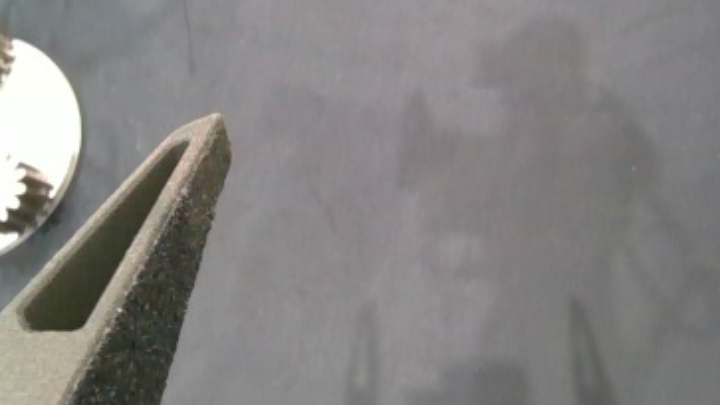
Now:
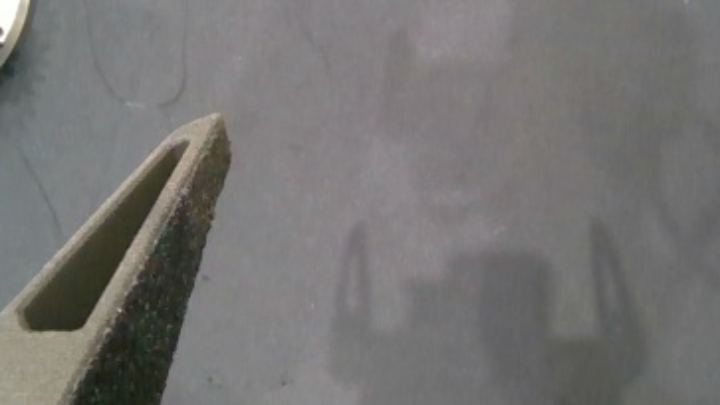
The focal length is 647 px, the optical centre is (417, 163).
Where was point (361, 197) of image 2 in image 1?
[359, 337]
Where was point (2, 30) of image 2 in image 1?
[53, 187]
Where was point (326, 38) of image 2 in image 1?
[331, 197]
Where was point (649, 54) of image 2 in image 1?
[604, 214]
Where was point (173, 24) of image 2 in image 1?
hidden
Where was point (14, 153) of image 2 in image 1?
hidden
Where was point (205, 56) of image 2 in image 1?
[226, 211]
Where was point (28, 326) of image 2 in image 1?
on the gripper
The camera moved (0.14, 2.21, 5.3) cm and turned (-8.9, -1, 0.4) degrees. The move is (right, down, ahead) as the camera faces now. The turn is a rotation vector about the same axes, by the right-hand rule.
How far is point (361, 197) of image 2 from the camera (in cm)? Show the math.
Same point in image 1: (359, 337)
Lens distortion: small
Corrected for the turn = (359, 337) rotated by (8.9, 1, -0.4) degrees = (373, 233)
Parallax in y = 233 - 197 = 36 px
Pixels from centre = 233 - 163 = 70 px
Depth = (focal length * move down - pixels from centre * move ahead) / parallax = (647 * 2.21 - 70 * 5.3) / 36 = (1429.87 - 371) / 36 = 1058.87 / 36 = 29.4 cm
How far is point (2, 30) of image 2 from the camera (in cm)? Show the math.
Same point in image 1: (53, 187)
Lens distortion: small
Corrected for the turn = (53, 187) rotated by (8.9, 1, -0.4) degrees = (65, 89)
Parallax in x = 65 - 2 = 63 px
Pixels from centre = 65 - 417 = -352 px
Depth = (focal length * move right - pixels from centre * move ahead) / parallax = (647 * 0.14 - (-352) * 5.3) / 63 = (90.58 - (-1865.6)) / 63 = 1956.18 / 63 = 31.1 cm
